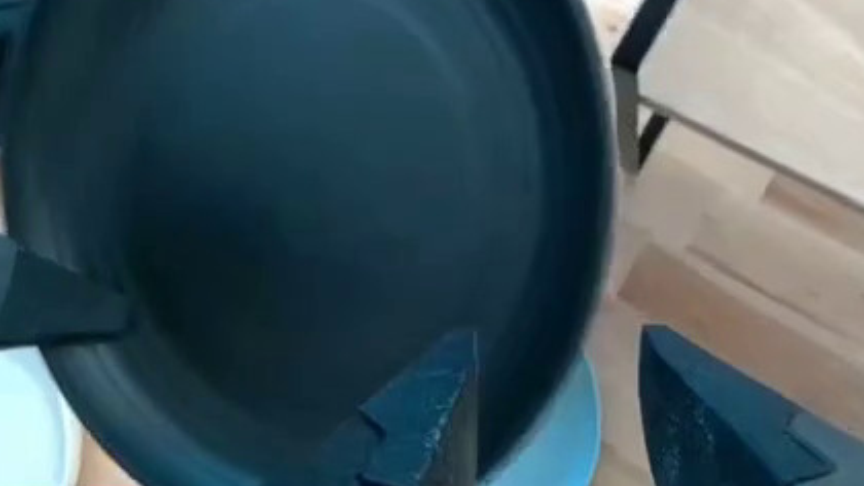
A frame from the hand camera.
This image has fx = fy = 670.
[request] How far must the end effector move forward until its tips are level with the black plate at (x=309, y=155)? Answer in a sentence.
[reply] The fingertips would draw even with the black plate at (x=309, y=155) after a forward move of 11.8 centimeters.
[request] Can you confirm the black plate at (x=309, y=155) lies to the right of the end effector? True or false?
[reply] false
